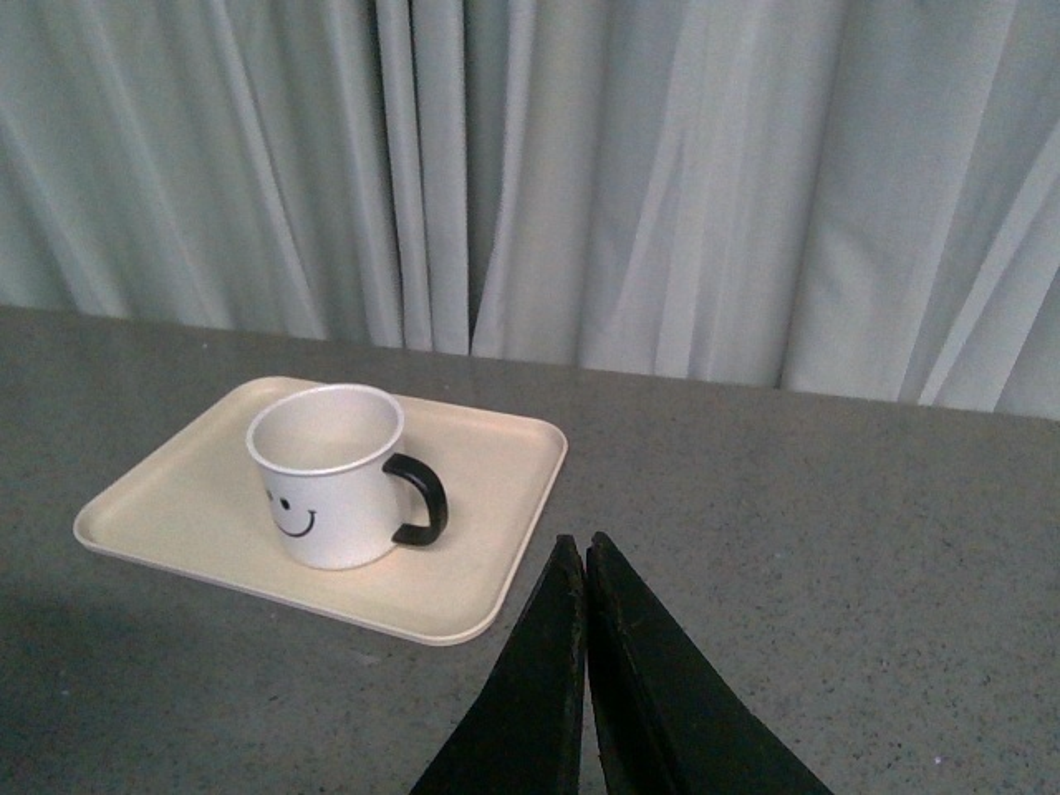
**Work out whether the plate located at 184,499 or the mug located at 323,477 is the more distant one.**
The plate.

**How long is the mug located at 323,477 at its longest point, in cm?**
Approximately 12.0 cm.

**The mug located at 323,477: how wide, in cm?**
Approximately 7.9 cm.

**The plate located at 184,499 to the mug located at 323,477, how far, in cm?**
Approximately 18.2 cm.

